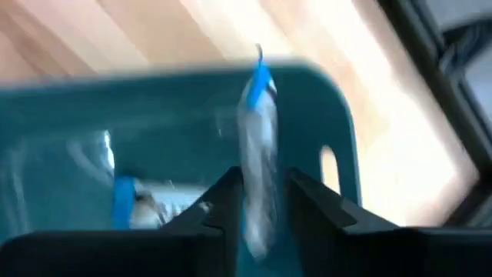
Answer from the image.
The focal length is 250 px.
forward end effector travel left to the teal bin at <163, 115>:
2.6 inches
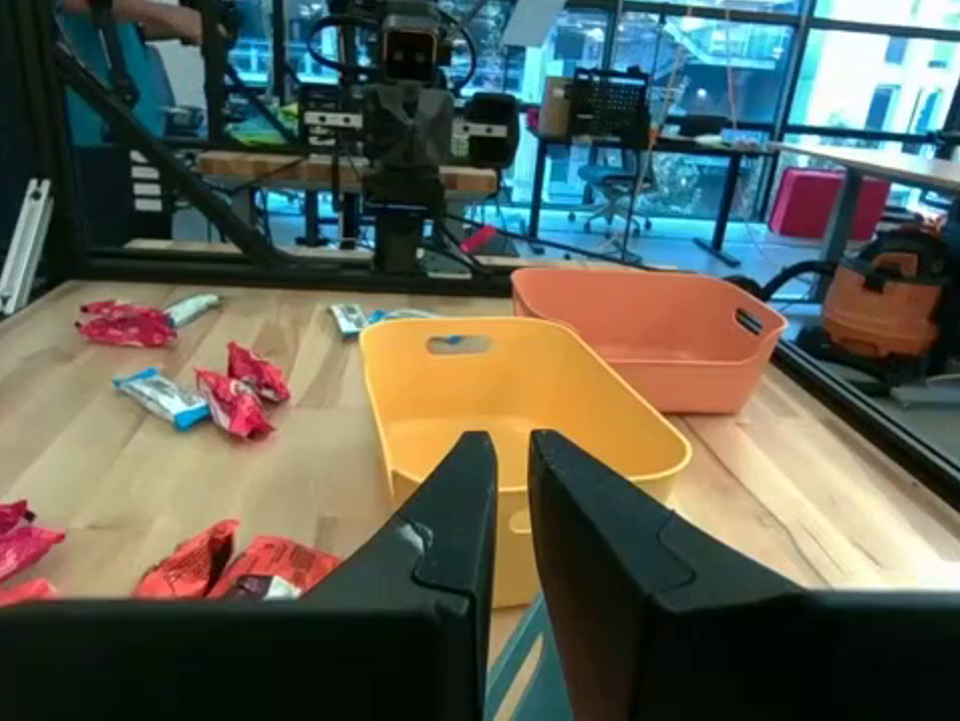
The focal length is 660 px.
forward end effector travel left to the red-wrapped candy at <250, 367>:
14.1 inches
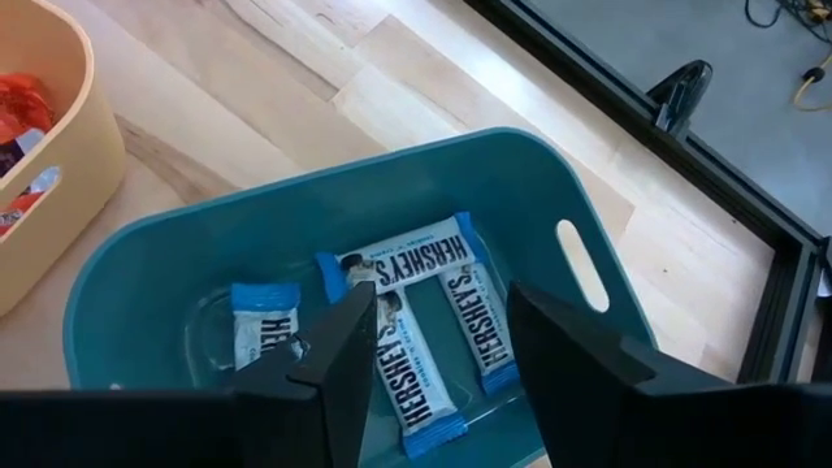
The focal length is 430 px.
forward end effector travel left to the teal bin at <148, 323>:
2.0 inches
